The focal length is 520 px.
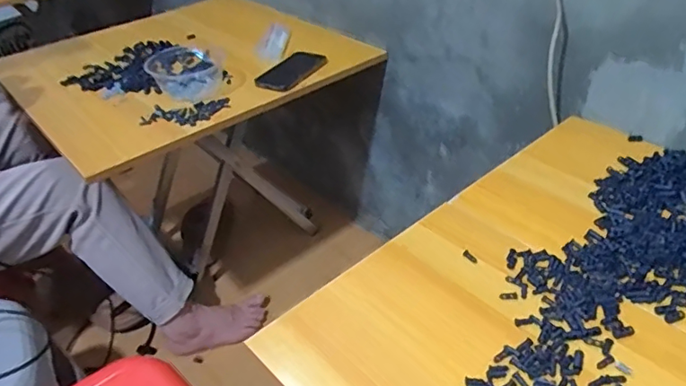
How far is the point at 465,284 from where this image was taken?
0.525 m

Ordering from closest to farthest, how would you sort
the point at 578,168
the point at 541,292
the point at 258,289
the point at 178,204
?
1. the point at 541,292
2. the point at 578,168
3. the point at 258,289
4. the point at 178,204

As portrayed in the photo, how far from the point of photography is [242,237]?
4.323ft

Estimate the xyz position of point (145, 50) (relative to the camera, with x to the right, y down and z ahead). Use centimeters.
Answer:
(-42.5, -30.6, 114.4)

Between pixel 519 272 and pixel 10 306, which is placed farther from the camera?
pixel 10 306

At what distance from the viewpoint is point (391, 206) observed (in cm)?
123.1

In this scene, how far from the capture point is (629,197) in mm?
614

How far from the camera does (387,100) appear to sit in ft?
3.671

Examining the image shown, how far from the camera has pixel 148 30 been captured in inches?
47.75

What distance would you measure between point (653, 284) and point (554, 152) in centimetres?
24.7

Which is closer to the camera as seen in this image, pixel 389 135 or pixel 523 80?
pixel 523 80

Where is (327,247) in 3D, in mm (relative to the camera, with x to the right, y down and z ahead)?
(-38, 135, 1305)

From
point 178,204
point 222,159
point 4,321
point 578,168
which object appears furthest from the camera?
point 178,204

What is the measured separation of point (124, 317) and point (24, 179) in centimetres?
39.1

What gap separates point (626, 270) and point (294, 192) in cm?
127.7

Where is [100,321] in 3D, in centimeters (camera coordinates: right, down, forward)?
(-52.4, 27.9, 115.0)

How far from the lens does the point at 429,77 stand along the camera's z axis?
1.011m

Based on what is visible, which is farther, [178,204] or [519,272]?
[178,204]

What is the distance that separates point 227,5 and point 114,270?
0.659 meters

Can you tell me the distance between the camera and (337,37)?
3.478 feet

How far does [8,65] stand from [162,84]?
0.453 metres

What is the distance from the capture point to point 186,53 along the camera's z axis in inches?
40.87

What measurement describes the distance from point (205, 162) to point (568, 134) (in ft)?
3.547
